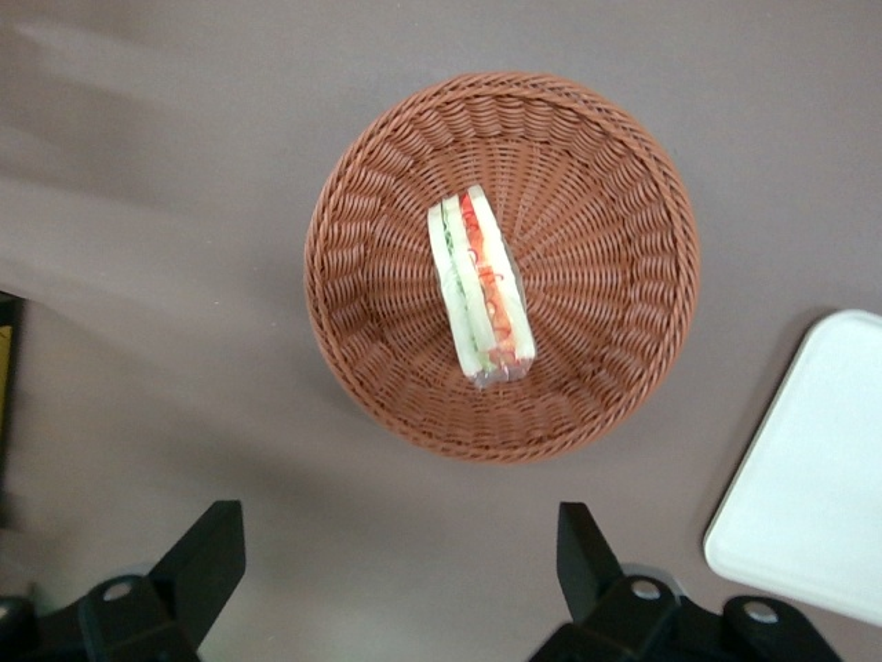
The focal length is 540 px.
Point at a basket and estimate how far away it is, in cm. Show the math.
Position in the image: (605, 207)
Edge pixels: (363, 406), (642, 127)
Size in the image = √((642 − 363)² + (406 − 127)²) = 395 px
Physical size ≈ 28.9 cm
Distance from the camera = focal length × physical size ÷ size in the image = 540 × 28.9 ÷ 395 = 39.5 cm
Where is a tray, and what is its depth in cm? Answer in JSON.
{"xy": [812, 483], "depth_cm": 47.9}
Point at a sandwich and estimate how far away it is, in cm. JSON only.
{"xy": [480, 290], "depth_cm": 35.2}
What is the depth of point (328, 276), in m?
0.415
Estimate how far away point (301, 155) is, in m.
0.438
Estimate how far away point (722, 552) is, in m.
0.499
